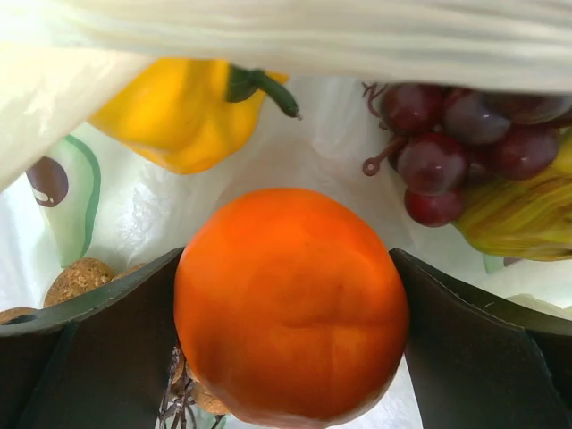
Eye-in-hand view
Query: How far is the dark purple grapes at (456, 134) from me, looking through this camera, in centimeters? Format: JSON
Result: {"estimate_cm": 11}
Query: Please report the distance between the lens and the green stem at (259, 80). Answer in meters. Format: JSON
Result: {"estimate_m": 0.11}
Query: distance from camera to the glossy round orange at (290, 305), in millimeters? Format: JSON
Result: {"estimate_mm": 96}
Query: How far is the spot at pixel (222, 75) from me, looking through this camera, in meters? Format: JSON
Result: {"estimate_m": 0.10}
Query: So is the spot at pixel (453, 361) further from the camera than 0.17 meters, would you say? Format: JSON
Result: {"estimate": false}
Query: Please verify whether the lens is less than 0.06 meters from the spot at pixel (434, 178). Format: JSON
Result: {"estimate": false}
